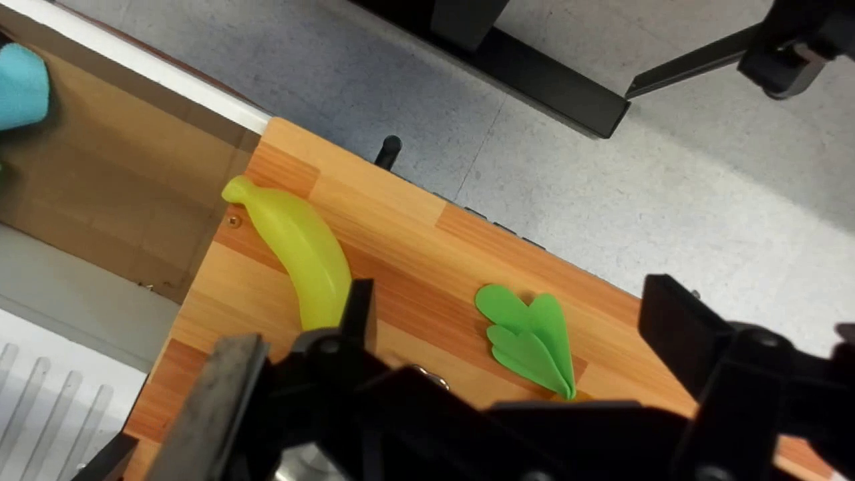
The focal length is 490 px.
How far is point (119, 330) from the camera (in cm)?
30.5
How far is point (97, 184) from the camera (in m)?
0.353
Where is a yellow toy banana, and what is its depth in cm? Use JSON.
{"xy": [289, 224], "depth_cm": 24.1}
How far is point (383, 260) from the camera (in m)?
0.272
